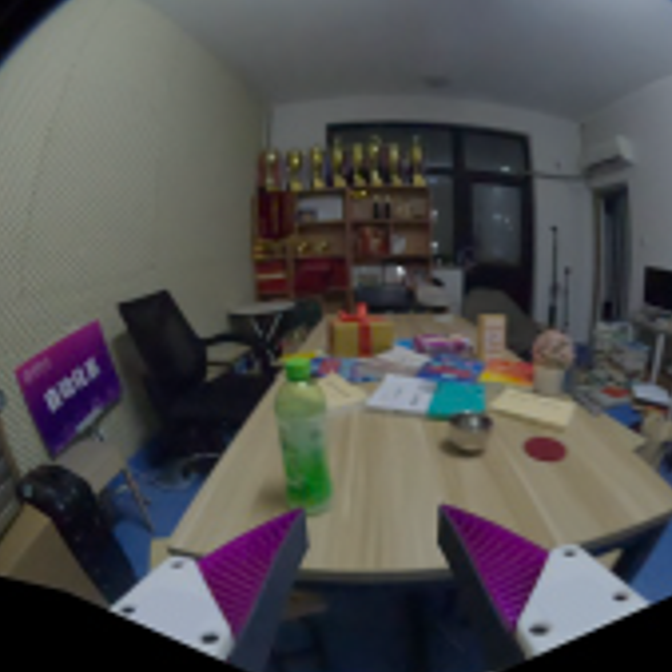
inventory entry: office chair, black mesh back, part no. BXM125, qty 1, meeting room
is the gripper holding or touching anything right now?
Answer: no, the gripper is open and isn't holding anything.
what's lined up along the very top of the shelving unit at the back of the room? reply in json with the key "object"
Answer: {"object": "gold trophies"}
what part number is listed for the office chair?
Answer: BXM125
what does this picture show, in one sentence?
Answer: a fisheye view of a cluttered office with a wooden table holding a green bottle, a metal bowl, papers and a gift box, plus a black office chair and a purple sign off to the left.
How much distance lies between the green bottle near (304, 431) and the shelf near (351, 204), point to point (mm)? Answer in a sentence.
Answer: The green bottle near (304, 431) and the shelf near (351, 204) sit about 3380 millimeters from each other.
